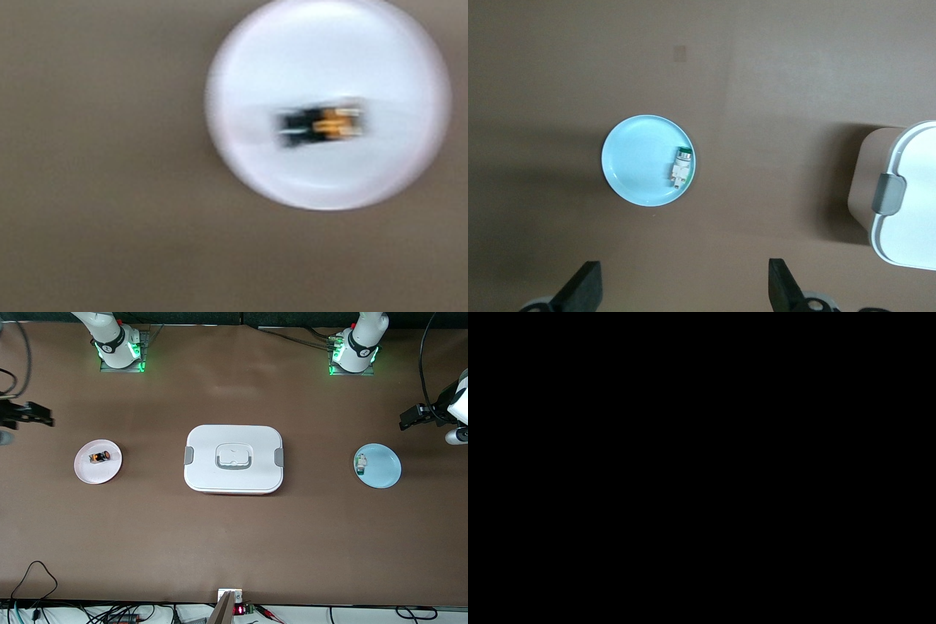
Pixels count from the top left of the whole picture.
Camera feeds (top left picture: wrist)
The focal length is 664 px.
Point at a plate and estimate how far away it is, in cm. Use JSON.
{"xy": [334, 40], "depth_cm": 54.1}
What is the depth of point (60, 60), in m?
0.551
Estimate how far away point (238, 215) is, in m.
0.589
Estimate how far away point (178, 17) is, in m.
0.539
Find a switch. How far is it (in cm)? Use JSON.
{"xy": [323, 123], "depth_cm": 52.7}
